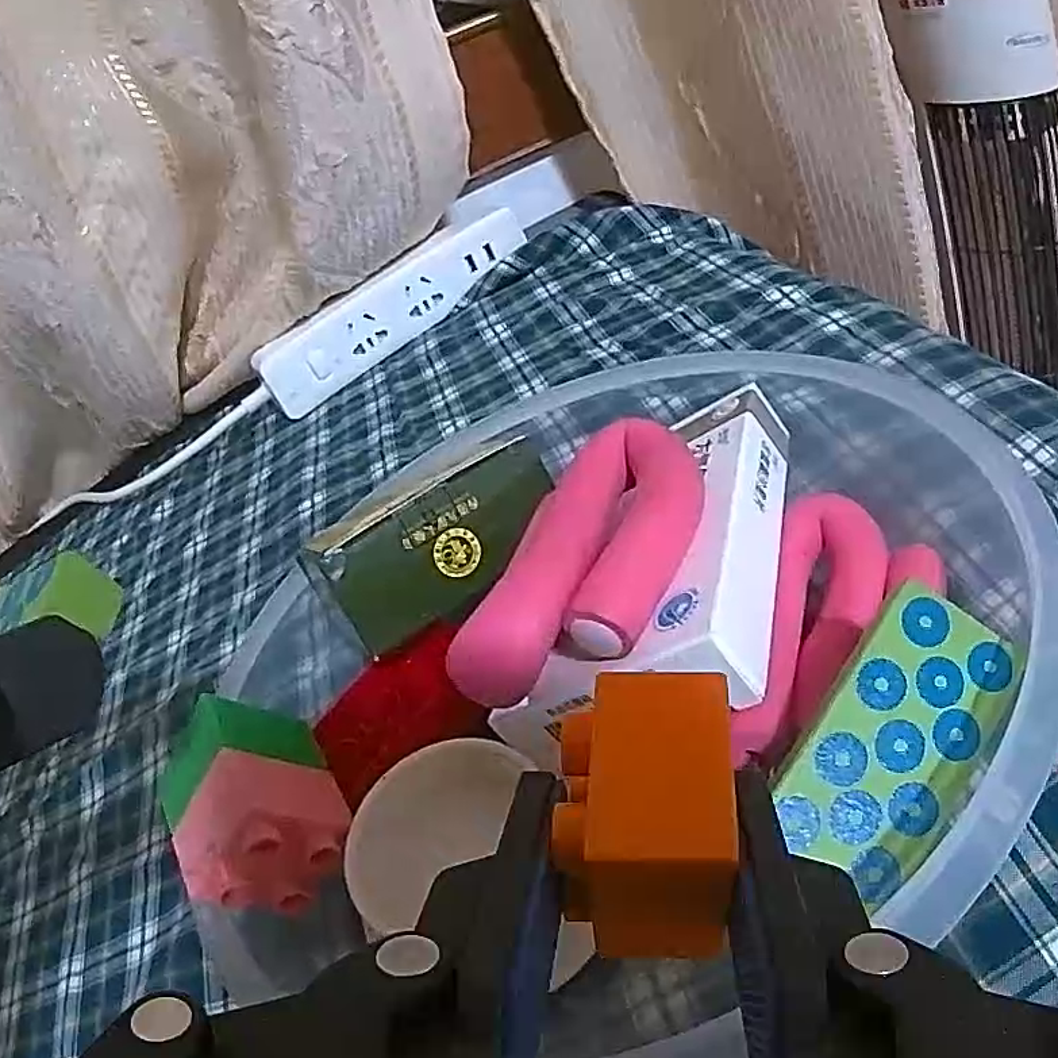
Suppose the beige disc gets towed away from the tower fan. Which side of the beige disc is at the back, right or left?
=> right
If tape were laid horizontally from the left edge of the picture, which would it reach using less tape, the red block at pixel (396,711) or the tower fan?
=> the red block
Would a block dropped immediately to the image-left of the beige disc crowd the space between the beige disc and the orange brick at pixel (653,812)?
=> no
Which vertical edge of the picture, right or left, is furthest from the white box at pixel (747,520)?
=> left
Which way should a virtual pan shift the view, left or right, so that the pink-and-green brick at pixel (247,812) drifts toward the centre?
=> left
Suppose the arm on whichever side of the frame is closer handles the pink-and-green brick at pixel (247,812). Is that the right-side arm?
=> no
